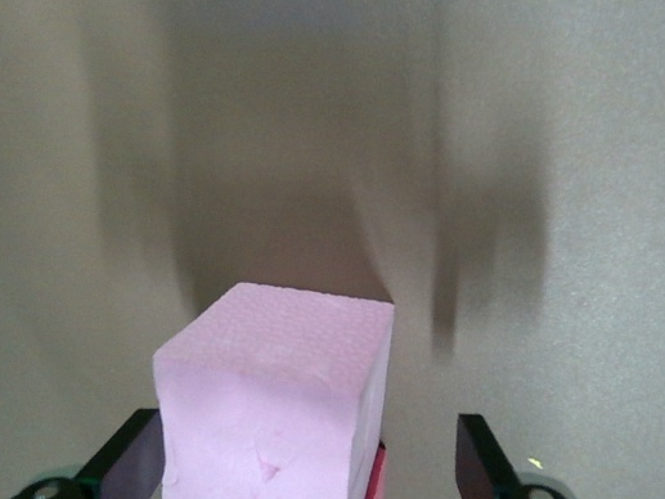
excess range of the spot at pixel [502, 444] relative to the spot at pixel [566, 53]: 4.3 centimeters
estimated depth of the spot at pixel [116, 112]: 18.5 centimeters
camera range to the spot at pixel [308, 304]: 17.4 centimeters
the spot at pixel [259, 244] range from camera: 18.5 centimeters
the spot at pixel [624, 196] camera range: 14.5 centimeters
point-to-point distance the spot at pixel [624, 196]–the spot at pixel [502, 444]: 9.8 centimeters
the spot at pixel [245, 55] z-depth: 16.5 centimeters
